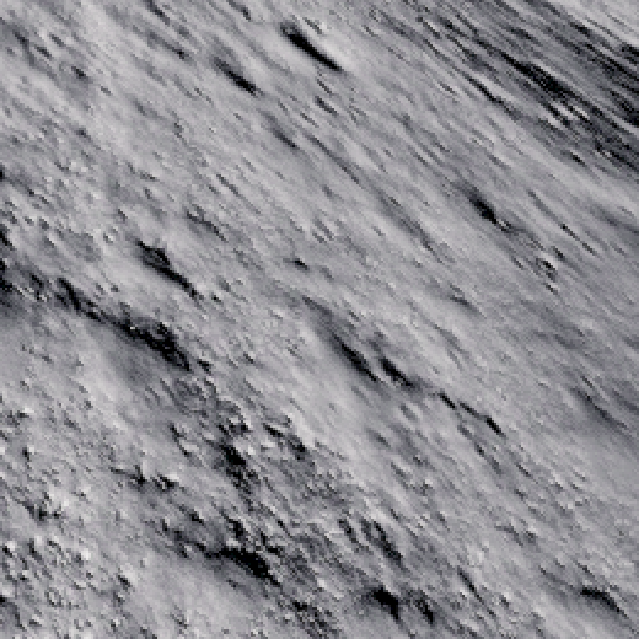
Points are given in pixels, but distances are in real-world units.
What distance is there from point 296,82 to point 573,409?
7032 mm

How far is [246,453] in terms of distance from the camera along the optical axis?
7392 millimetres

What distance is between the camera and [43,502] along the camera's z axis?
6.00 meters

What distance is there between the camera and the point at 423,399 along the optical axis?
9.36 meters

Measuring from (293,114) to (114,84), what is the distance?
3314 mm

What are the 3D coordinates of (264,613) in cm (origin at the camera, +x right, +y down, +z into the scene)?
(-45, 223, 648)

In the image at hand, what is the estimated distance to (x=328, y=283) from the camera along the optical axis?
987 centimetres

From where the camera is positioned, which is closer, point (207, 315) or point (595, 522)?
point (207, 315)

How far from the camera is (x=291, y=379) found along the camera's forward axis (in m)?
8.36

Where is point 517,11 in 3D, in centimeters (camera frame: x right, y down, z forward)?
(673, -1062, 2601)

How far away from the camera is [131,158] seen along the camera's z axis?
9.40 meters

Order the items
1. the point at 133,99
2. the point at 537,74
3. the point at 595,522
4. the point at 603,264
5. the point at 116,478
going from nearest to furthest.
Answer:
the point at 116,478 → the point at 595,522 → the point at 133,99 → the point at 603,264 → the point at 537,74

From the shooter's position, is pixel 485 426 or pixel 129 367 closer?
pixel 129 367

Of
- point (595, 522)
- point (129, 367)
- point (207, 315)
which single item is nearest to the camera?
point (129, 367)

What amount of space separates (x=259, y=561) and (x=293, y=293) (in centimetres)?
347

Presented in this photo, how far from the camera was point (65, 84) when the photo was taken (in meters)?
9.61

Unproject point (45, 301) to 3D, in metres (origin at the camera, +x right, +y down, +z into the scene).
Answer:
(-2.55, -0.21, 7.19)

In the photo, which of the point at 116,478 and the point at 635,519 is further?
the point at 635,519

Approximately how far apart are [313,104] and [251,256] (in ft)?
16.1

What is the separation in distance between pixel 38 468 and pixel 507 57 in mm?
19056

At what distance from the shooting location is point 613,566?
9192 millimetres

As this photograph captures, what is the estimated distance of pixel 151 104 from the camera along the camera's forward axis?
34.3 feet

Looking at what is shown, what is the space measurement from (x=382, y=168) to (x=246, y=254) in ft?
14.5
